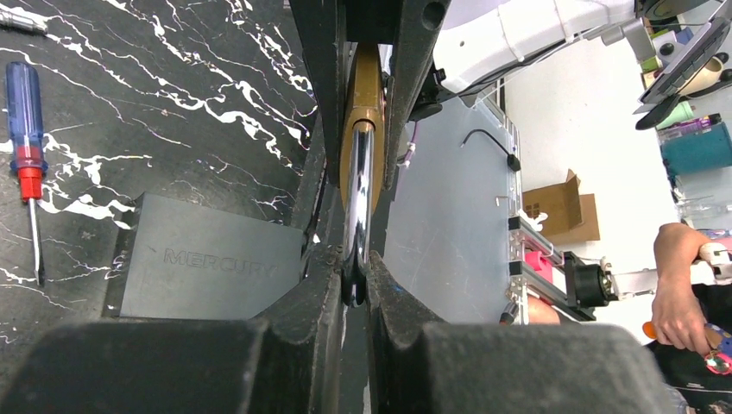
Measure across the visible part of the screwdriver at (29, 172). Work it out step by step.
Physical size: about 16.1 cm
Edges: (21, 62), (37, 283)
Apparent size = sqrt((37 - 21)^2 + (283 - 62)^2) = 222 px
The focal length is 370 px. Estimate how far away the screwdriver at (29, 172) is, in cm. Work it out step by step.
Distance = focal length * physical size / apparent size = 370 * 16.1 / 222 = 26.8 cm
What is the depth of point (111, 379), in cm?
3.1
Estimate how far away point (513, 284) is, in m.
0.791
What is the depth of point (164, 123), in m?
0.351
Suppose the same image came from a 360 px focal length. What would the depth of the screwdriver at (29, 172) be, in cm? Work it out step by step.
Distance = focal length * physical size / apparent size = 360 * 16.1 / 222 = 26.1 cm
